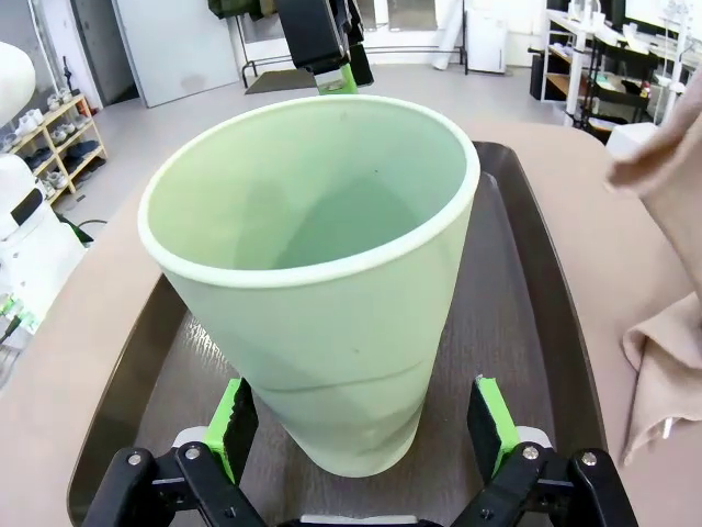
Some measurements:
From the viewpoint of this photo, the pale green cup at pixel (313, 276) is 65 mm away.
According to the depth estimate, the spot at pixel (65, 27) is 3092 mm from the camera.
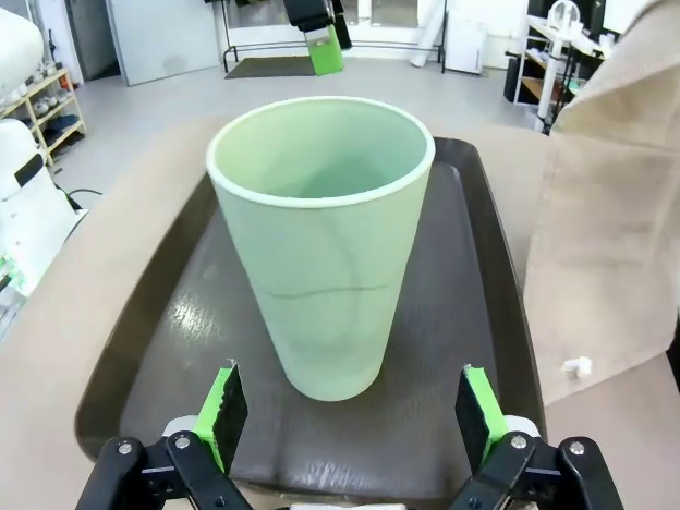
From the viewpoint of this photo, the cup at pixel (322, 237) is 128 mm away.
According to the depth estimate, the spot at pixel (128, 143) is 2510 mm from the camera.
